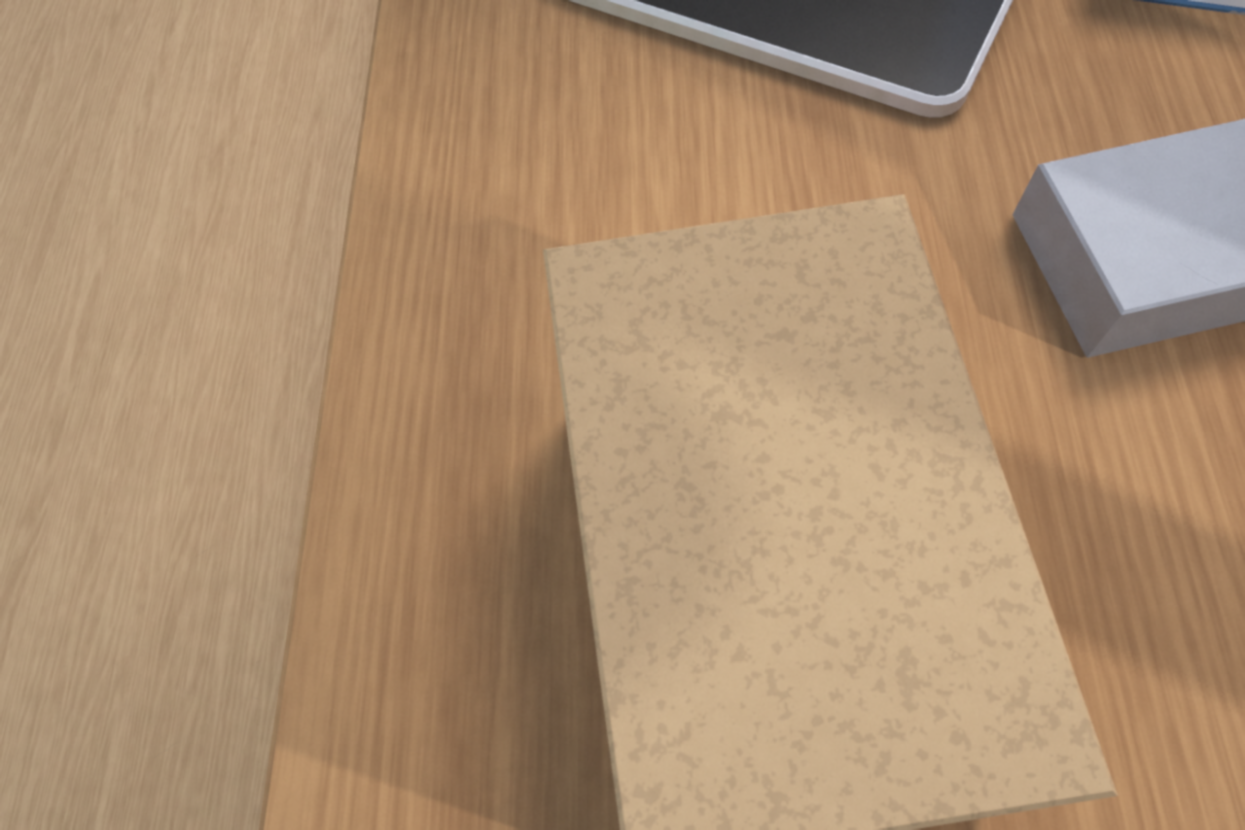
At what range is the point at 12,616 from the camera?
87.9cm

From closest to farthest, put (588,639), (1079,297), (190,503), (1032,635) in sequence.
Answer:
(1032,635) < (588,639) < (1079,297) < (190,503)

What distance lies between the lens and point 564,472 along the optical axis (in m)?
0.234

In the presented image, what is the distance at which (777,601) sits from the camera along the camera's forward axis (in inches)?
5.82

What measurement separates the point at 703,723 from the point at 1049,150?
21.1cm

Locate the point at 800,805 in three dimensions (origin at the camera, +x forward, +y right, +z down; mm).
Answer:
(135, 26, 57)

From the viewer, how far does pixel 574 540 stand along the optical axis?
0.226 m

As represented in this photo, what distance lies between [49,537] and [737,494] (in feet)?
3.154

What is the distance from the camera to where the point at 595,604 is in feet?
0.489

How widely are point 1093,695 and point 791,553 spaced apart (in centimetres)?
10.1

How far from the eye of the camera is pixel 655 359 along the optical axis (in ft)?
0.552

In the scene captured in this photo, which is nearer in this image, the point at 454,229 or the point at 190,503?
the point at 454,229

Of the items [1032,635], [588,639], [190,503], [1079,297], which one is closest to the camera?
[1032,635]

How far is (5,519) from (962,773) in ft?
3.386

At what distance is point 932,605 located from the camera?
14.6 cm

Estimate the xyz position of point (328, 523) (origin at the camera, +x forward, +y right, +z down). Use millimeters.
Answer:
(232, -73, 27)

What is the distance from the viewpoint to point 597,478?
0.159 metres

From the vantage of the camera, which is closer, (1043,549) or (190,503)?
(1043,549)

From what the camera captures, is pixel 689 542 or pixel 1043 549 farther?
pixel 1043 549

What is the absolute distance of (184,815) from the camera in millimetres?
794

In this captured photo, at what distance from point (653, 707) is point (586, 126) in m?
0.195

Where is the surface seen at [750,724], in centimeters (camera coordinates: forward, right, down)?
(14.0, 1.9, 4.7)

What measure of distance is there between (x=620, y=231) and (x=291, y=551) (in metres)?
0.727
